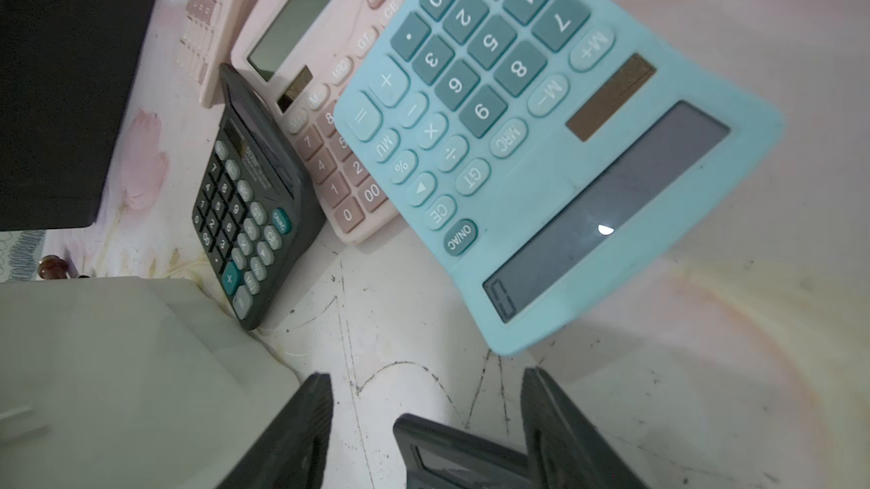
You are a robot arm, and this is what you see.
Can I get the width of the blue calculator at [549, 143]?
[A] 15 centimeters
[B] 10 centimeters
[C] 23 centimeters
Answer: [A] 15 centimeters
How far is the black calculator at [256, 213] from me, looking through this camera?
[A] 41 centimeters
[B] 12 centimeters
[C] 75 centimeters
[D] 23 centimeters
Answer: [D] 23 centimeters
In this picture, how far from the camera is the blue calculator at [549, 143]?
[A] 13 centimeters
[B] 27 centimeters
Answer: [A] 13 centimeters
